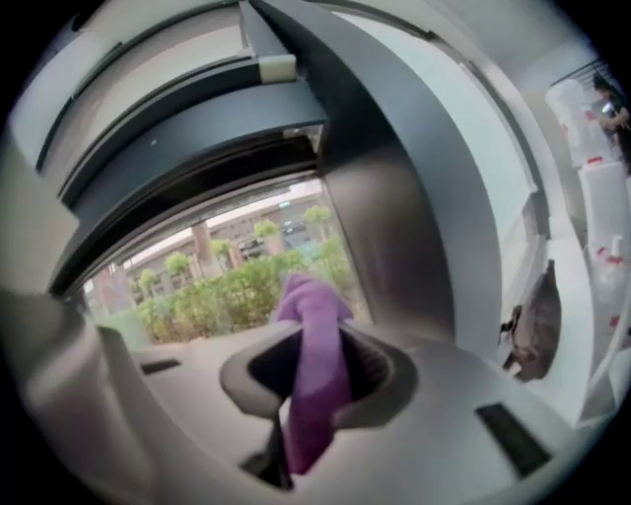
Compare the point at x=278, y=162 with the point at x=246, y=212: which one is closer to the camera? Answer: the point at x=278, y=162
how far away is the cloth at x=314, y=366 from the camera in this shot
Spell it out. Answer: three inches
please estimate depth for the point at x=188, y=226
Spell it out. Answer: six inches
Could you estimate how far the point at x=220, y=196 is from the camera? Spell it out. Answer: six inches
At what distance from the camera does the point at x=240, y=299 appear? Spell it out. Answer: seven inches
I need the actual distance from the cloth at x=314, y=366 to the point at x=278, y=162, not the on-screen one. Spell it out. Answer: seven inches
